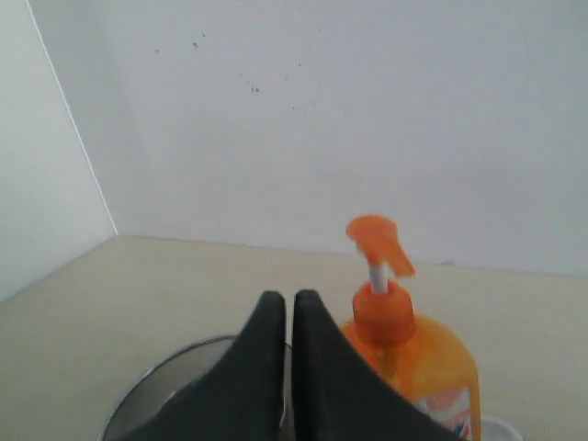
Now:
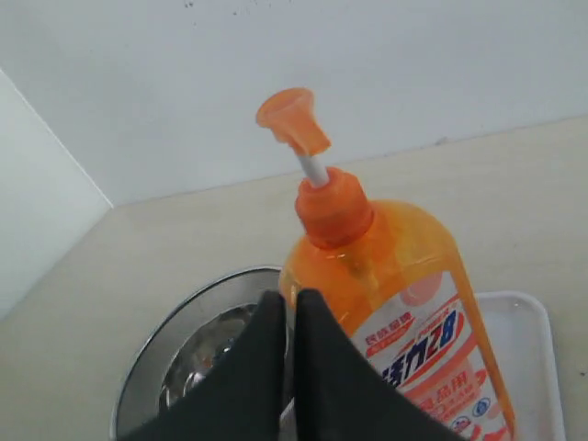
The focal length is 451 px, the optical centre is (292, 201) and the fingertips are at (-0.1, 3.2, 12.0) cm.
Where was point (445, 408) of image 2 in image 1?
out of view
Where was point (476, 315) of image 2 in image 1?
[478, 432]
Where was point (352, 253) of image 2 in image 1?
[390, 355]
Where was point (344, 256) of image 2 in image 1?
[382, 356]
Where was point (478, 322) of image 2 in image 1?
[477, 438]
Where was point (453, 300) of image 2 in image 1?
[464, 414]
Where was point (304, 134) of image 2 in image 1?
[392, 259]
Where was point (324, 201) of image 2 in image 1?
[380, 307]
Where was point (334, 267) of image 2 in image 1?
[373, 363]
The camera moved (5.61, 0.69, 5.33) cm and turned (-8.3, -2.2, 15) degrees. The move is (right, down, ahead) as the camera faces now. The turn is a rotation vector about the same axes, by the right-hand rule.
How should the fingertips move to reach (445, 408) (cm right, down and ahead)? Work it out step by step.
Match in image 1: out of view, so can't triangulate
Depth by eye ≈ 26.9 cm
Right of the camera ≈ 9.0 cm
Down from the camera ≈ 12.2 cm
Offset = (right, down, depth) − fingertips = (9.0, 12.2, 26.9) − (-0.1, 3.2, 12.0) = (9.1, 9.0, 14.9) cm
Between the fingers? no
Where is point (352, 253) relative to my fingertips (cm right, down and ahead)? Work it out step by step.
Match in image 1: (390, 355)
Lens distortion: small
With the camera's turn undone = (390, 355) rotated by (8.3, 2.2, -15) degrees = (432, 255)
Parallax in x = 432 − 352 = 80 px
Pixels from centre = 432 − 292 = 140 px
Depth = (focal length × move right − pixels from centre × move ahead) / parallax = (451 × 5.61 − 140 × 5.33) / 80 = (2530.11 − 746.2) / 80 = 1783.91 / 80 = 22.3 cm
Right of the camera = (x − centre x) × depth / focal length = (352 − 292) × 22.3 / 451 = 3.0 cm
Down from the camera = (y − centre y) × depth / focal length = (253 − 201) × 22.3 / 451 = 2.6 cm
Offset = (right, down, depth) − fingertips = (3.0, 2.6, 22.3) − (-0.1, 3.2, 12.0) = (3.1, -0.6, 10.3) cm
Between the fingers? no
